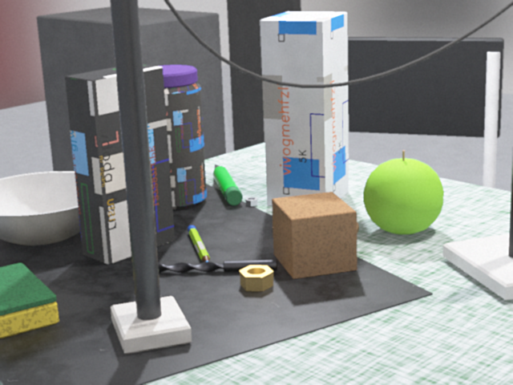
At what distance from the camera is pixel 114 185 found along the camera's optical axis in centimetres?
85.4

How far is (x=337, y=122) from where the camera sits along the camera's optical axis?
39.61 inches

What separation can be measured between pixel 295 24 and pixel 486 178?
4.240 feet

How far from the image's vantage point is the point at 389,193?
2.898 ft

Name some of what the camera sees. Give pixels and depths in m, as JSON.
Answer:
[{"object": "pencil", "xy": [198, 244], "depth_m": 0.888}]

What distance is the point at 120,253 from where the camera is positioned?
875 millimetres

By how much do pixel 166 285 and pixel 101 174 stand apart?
11.9cm

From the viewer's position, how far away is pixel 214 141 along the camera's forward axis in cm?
254.1

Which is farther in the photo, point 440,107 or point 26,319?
point 440,107

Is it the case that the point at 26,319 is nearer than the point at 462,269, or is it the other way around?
the point at 26,319

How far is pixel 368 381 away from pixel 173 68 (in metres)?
0.48

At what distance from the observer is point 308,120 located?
97.5 cm

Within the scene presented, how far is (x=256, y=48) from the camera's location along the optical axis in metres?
4.30

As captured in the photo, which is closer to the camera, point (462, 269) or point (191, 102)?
point (462, 269)

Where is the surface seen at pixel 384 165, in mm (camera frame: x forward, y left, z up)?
(907, -126, 26)

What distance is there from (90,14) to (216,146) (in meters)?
0.51

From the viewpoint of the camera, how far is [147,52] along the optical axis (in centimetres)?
231.7

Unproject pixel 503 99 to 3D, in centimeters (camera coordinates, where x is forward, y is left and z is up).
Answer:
(550.5, -148.1, 55.9)
